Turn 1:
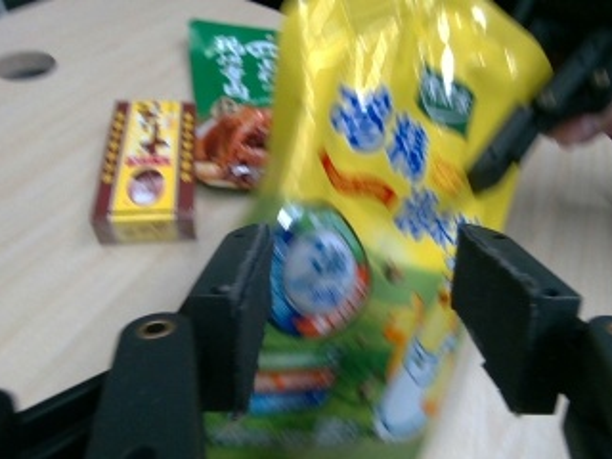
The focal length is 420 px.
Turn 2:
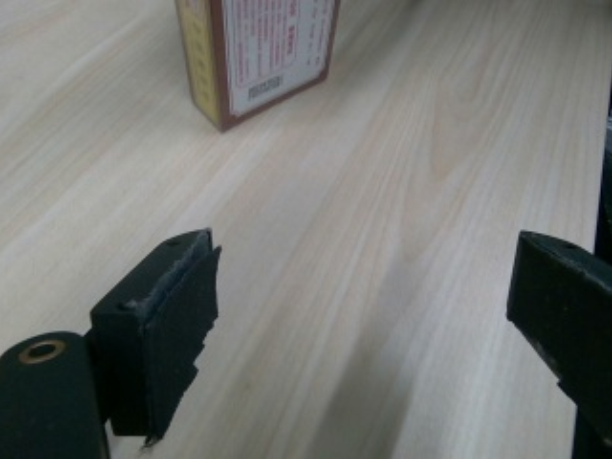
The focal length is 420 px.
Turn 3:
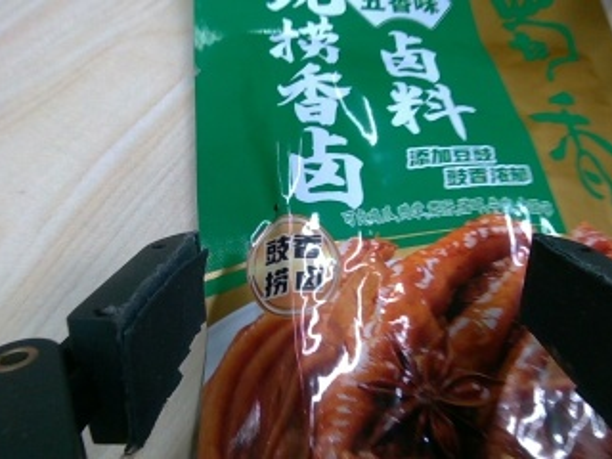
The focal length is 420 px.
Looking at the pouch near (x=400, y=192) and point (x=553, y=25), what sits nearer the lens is the pouch near (x=400, y=192).
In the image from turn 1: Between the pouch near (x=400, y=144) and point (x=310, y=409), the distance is 0.10 meters.
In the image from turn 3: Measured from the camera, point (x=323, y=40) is 0.14 meters away.
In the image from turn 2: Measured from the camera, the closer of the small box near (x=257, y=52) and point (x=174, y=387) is point (x=174, y=387).
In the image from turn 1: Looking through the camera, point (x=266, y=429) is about 0.15 meters away.
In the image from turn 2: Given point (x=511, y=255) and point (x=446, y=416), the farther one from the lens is point (x=511, y=255).
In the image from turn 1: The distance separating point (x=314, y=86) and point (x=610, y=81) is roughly 0.13 meters.
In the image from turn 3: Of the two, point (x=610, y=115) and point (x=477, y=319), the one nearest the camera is point (x=477, y=319).
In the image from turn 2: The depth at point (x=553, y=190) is 0.18 meters.
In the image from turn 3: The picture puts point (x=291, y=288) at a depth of 0.11 meters.
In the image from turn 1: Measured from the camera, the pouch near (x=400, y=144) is 0.16 meters away.
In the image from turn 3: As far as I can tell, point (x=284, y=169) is 0.12 meters from the camera.
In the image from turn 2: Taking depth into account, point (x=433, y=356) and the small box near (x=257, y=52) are 0.13 meters apart.
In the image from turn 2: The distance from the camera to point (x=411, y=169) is 0.17 meters.
